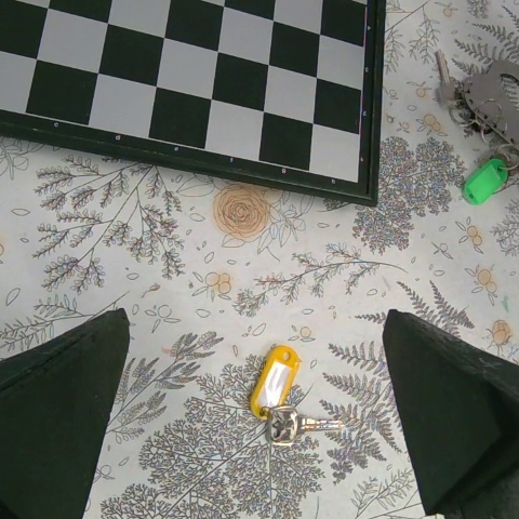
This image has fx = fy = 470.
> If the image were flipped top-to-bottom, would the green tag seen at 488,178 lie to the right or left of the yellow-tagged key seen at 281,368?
Right
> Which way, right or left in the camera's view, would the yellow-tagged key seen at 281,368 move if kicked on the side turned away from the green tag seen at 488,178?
Right
